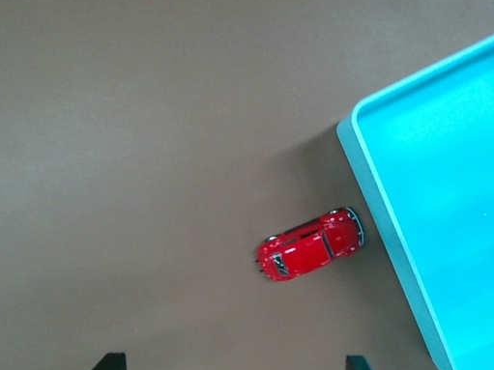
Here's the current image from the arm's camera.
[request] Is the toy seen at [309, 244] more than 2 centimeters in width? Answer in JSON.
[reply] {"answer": true}
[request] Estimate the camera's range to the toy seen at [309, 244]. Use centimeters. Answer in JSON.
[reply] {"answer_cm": 36.4}
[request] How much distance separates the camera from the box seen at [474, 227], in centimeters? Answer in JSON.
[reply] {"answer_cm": 40.0}
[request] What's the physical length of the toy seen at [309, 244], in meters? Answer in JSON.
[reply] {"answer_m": 0.112}
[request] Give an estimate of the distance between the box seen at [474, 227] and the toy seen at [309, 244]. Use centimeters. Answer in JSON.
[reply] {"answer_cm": 18.6}
